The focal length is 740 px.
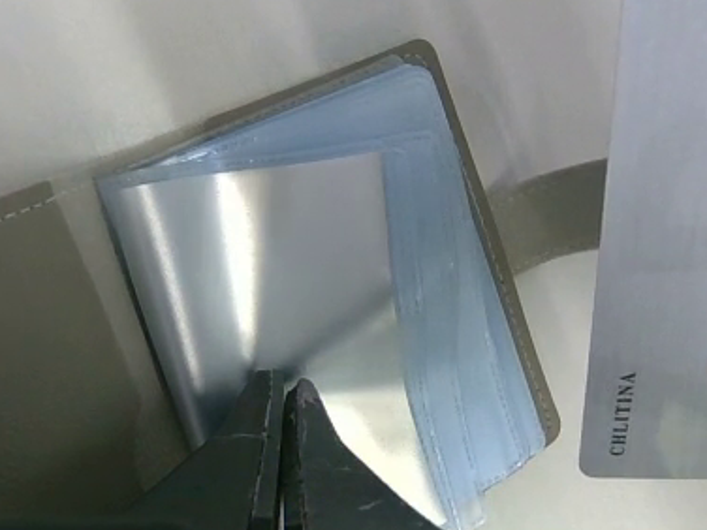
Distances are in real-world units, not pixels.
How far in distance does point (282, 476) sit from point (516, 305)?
101 mm

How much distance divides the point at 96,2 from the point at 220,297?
0.200 ft

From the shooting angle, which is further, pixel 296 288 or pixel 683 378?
pixel 296 288

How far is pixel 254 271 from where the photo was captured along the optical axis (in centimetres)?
14.5

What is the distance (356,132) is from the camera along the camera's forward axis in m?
0.15

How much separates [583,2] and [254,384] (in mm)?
137

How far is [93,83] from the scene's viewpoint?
5.38 inches

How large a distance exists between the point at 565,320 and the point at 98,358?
121 mm

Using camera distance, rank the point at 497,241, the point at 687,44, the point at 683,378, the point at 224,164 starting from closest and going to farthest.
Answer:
the point at 687,44
the point at 683,378
the point at 224,164
the point at 497,241

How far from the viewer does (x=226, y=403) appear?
145 millimetres

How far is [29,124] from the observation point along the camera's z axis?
0.13 metres

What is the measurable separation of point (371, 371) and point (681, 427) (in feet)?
0.20

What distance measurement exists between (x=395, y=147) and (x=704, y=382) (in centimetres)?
7.4

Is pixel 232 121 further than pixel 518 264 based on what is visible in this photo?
No

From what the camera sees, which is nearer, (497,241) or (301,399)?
(301,399)

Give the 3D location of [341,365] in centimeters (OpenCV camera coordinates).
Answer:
(-0.3, 2.1, 15.6)

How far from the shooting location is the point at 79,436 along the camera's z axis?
13.3cm

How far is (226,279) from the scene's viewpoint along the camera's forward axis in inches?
5.63

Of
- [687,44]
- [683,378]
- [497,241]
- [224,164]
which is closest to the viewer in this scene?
[687,44]

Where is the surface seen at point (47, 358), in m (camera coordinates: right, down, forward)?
(-0.057, 0.017, 0.130)

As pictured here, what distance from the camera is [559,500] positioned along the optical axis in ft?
0.65

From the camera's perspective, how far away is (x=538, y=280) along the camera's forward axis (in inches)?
7.62

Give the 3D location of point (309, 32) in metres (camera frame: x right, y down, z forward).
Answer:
(-0.010, -0.050, 0.161)
